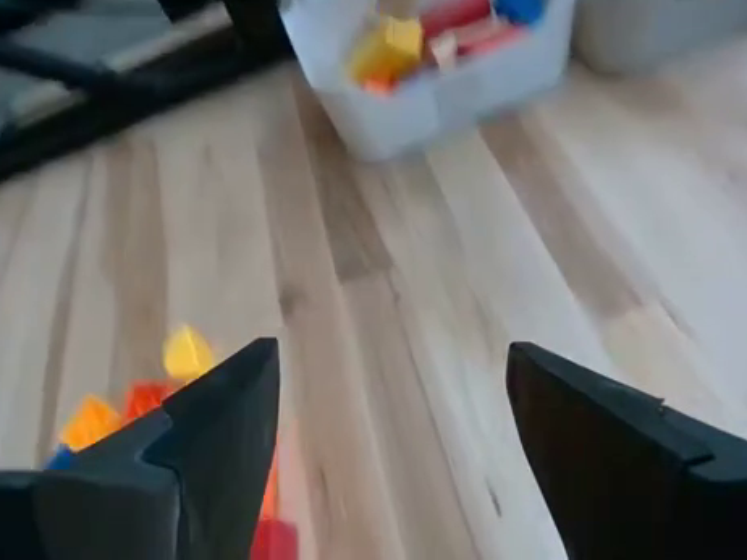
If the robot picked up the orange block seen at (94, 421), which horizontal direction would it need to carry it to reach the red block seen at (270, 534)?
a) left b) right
b)

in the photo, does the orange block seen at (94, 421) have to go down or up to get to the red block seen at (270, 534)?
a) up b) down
b)

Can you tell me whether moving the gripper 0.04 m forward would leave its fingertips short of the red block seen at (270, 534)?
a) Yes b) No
a)

